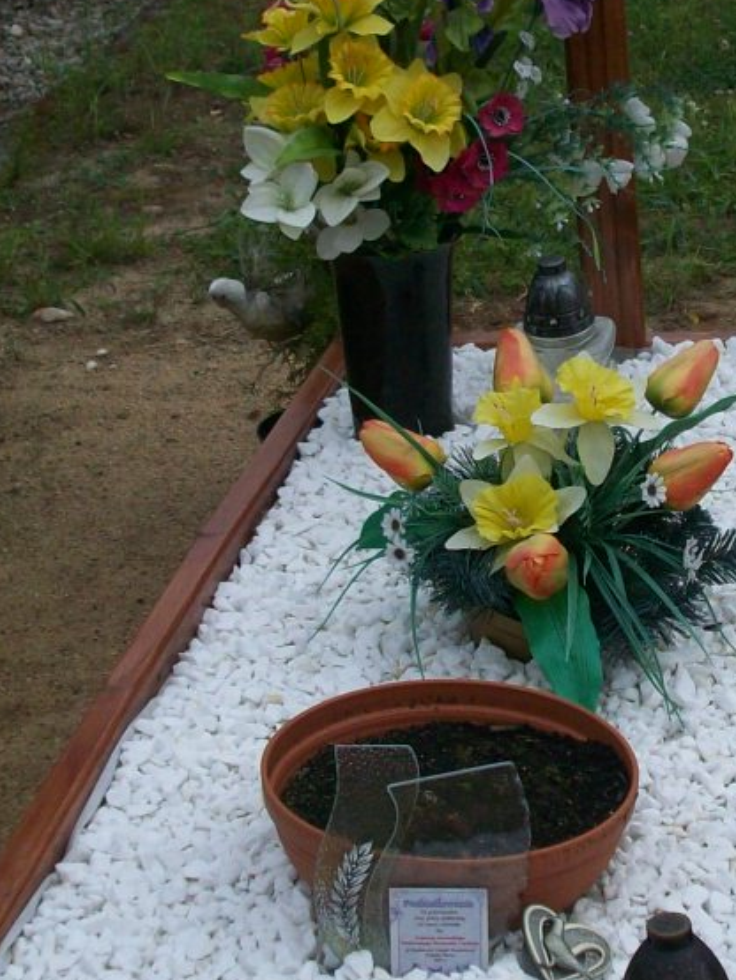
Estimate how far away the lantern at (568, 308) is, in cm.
369.2
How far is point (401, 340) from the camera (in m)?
3.643
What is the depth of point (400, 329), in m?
3.643
